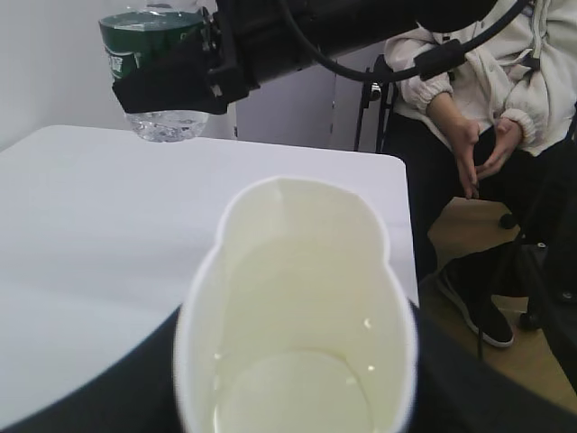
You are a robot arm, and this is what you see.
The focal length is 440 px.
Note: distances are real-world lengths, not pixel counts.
distance from the spot at (363, 98) to the spot at (545, 290) - 841 millimetres
distance from the spot at (528, 417) to the spot at (485, 234) - 1859 millimetres
distance from the spot at (531, 280) to the spot at (226, 17) - 353 millimetres
